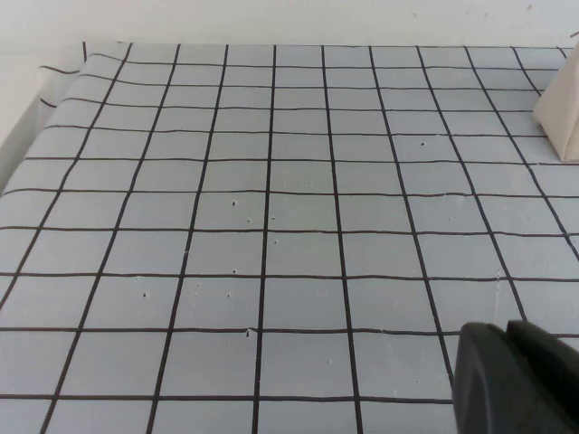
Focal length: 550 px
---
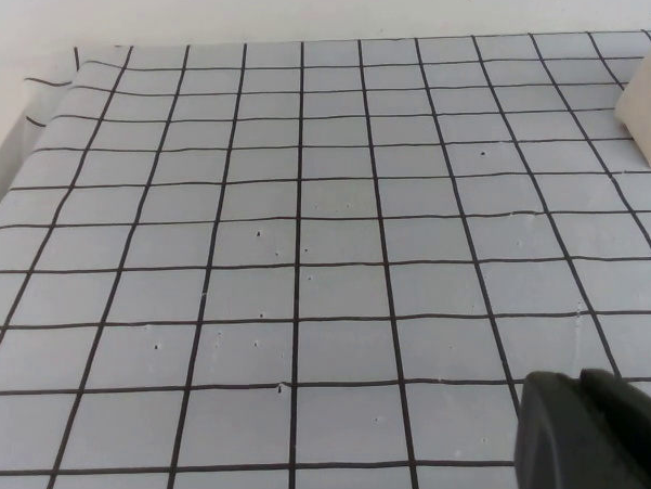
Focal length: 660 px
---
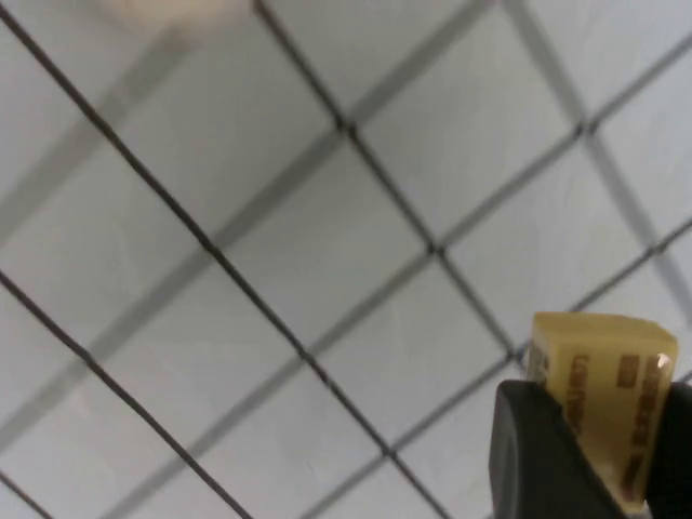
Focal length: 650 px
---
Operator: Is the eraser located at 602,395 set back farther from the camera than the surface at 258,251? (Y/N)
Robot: N
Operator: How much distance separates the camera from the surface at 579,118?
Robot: About 20.6 centimeters.
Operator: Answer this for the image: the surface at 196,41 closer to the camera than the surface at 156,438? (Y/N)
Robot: Y
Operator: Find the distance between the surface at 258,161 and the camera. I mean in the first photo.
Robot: It's roughly 39.9 centimeters from the lens.
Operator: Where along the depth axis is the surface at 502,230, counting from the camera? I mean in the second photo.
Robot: About 36.5 centimeters.
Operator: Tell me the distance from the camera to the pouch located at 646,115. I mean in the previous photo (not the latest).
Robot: Around 41.5 centimeters.
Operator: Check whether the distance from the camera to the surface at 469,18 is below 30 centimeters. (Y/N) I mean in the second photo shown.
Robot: N
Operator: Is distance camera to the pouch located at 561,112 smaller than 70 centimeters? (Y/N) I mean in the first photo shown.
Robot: Y
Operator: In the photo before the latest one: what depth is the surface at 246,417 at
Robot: About 27.5 centimeters from the camera.
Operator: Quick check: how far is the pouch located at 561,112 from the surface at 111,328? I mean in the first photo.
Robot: Somewhere around 34.7 centimeters.
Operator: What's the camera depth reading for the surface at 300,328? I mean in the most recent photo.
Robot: About 20.8 centimeters from the camera.
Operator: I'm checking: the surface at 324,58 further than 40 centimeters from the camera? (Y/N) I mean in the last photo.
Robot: N
